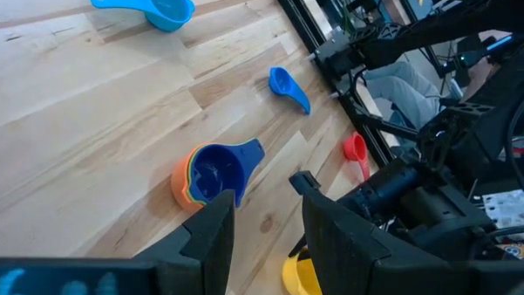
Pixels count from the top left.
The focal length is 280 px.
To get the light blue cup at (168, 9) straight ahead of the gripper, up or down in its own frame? up
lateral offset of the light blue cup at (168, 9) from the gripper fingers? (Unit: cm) 12.6 cm to the left
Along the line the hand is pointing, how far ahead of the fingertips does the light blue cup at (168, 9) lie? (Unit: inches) 14.3 in
